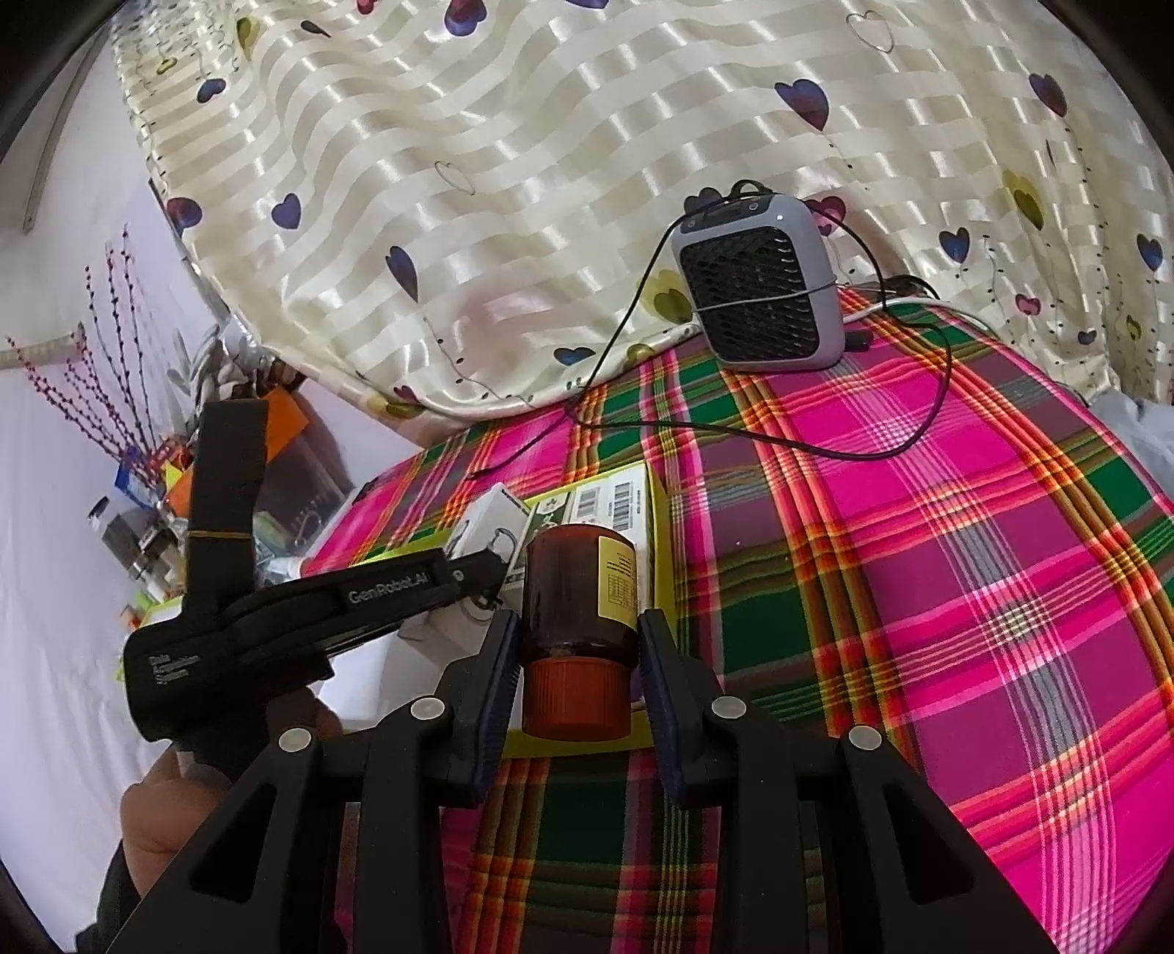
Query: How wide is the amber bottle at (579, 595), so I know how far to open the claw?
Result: Approx. 1.2 inches.
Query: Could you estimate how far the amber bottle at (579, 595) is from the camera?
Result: Approx. 4.4 inches.
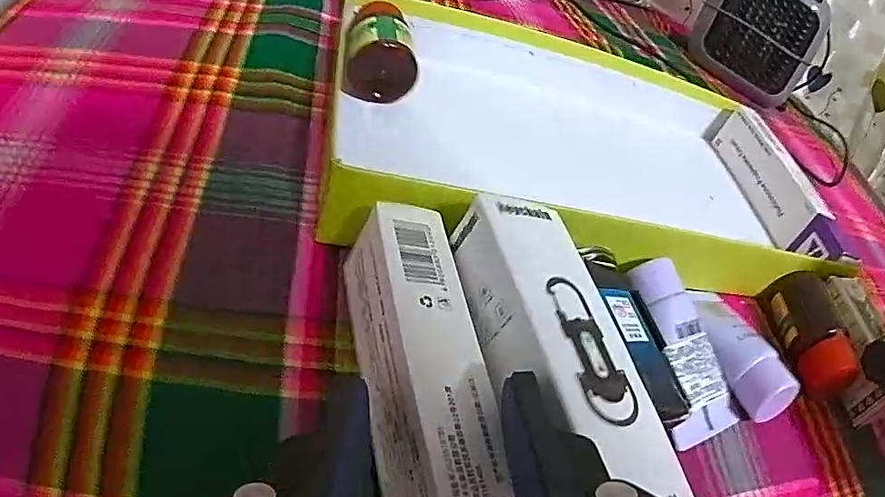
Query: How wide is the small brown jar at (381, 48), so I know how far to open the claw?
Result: Approx. 1.3 inches.
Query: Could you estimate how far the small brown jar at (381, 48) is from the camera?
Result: Approx. 9.2 inches.
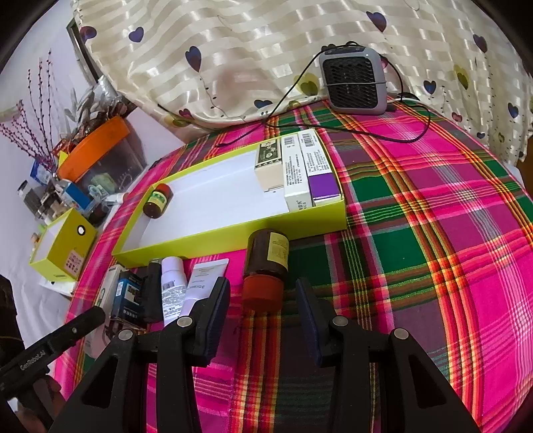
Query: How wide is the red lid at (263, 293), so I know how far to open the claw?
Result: Approx. 1.0 inches.
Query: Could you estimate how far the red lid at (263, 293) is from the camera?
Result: Approx. 4.8 inches.
